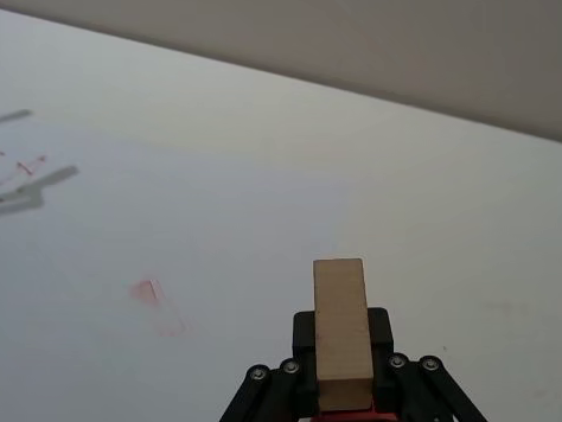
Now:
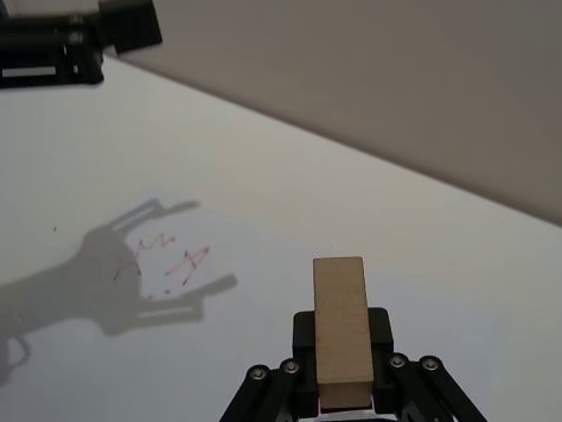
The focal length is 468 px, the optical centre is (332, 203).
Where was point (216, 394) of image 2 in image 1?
[65, 262]
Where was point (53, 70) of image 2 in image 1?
out of view
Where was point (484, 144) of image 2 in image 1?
[310, 34]
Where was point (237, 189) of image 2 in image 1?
[72, 96]
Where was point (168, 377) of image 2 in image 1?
[11, 257]
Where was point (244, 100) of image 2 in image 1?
[73, 23]
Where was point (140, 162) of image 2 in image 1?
out of view
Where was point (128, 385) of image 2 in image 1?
out of view
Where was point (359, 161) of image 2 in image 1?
[198, 66]
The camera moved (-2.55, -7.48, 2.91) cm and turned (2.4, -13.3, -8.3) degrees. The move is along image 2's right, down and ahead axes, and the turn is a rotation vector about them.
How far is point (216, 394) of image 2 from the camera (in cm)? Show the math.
In image 1: (65, 262)
Lens distortion: small
Without the rotation = (65, 262) rotated by (-2.4, 13.3, 8.3) degrees = (187, 247)
Shift in y = 247 - 394 = -147 px
Pixels from centre = 247 - 203 = 44 px
Depth = (focal length · move down - pixels from centre · move ahead) / shift = (468 · (-7.48) - 44 · 2.91) / (-147) = (-3500.64 - 128.04) / (-147) = -3628.68 / (-147) = 24.7 cm
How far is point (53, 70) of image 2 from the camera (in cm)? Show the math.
In image 1: out of view, so can't triangulate
Depth ≈ 17.8 cm
